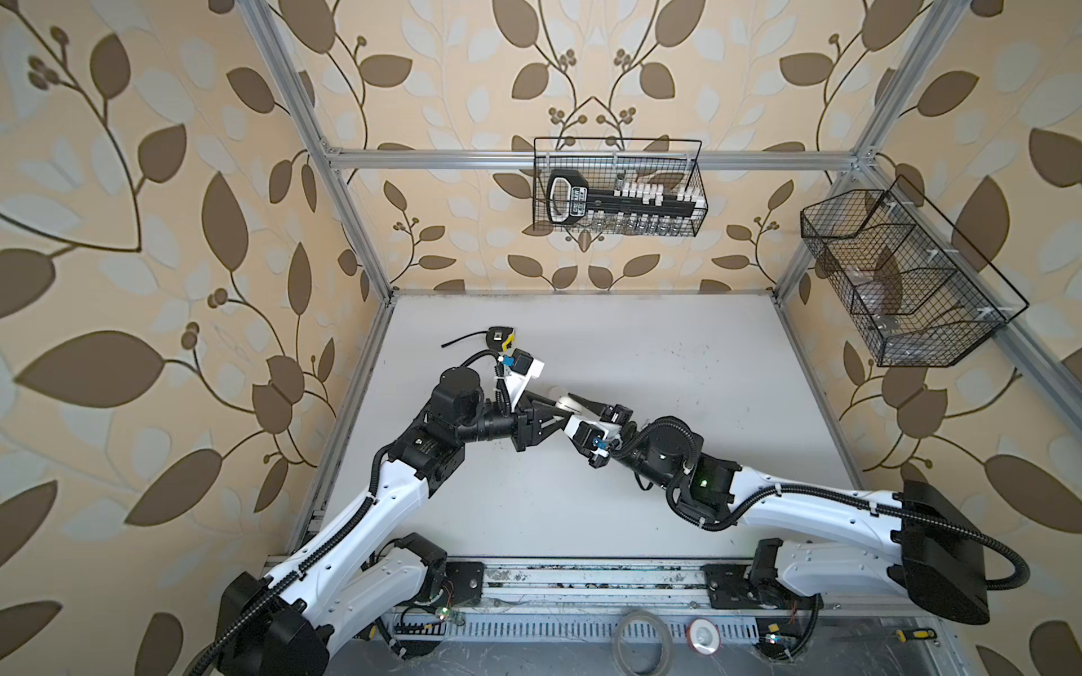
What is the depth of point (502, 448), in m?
0.925
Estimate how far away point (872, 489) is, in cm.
91.0
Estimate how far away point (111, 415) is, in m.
0.510
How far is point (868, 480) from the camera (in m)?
0.924
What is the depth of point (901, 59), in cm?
79.2
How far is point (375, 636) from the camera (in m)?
0.701
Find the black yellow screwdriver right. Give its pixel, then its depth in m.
(918, 633), 0.696 m
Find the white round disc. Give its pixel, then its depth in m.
(704, 636), 0.700 m
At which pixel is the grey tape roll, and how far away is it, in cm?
(629, 617), 68.8 cm
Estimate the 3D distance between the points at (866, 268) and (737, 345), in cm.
34.1
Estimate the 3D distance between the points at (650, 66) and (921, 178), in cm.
55.8
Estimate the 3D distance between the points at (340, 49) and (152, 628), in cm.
97.6
